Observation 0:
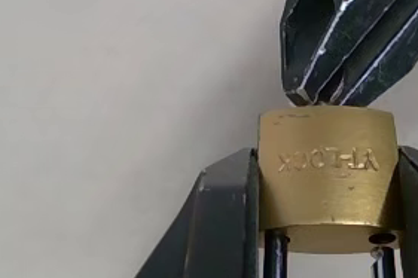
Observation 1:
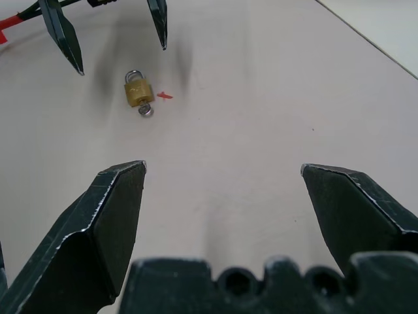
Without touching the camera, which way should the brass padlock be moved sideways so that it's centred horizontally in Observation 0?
left
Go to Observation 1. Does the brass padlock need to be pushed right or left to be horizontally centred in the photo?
right
